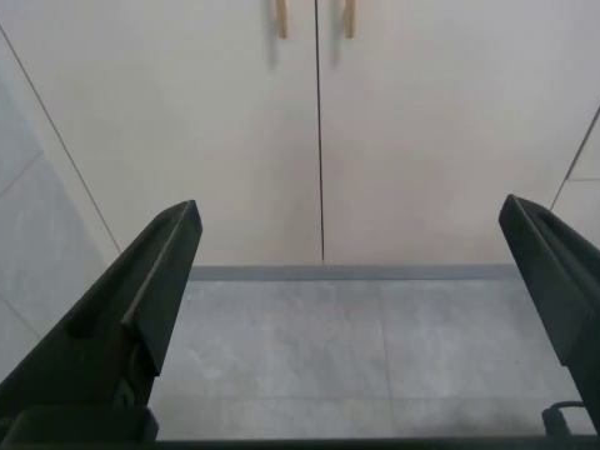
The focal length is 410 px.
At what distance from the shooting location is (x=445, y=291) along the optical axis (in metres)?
0.939

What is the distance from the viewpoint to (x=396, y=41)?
0.531 m

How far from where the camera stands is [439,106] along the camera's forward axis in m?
0.593

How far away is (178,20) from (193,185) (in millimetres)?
271

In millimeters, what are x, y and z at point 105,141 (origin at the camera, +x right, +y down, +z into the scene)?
(-304, -130, 655)

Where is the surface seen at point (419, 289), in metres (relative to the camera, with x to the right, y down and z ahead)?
(0.285, 0.153, 0.949)

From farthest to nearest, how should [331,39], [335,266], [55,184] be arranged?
[335,266], [55,184], [331,39]

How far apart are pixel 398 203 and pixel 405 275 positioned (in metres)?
0.296

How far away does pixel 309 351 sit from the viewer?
85.9 cm

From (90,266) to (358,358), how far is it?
1.838 ft

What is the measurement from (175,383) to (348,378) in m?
0.348

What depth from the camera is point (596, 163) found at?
0.653 metres

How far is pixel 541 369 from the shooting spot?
799 mm

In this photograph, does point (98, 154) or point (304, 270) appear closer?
point (98, 154)

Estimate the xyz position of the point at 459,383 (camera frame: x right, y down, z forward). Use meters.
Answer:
(0.321, 0.318, 0.792)

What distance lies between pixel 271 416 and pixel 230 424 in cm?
7.8

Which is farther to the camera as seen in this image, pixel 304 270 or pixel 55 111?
pixel 304 270

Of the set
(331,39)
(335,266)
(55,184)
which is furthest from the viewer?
(335,266)

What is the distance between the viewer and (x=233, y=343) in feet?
2.895

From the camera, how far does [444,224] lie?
2.513 ft

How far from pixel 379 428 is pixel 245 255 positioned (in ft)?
1.379

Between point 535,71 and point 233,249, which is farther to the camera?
point 233,249

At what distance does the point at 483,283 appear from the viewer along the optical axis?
3.112ft
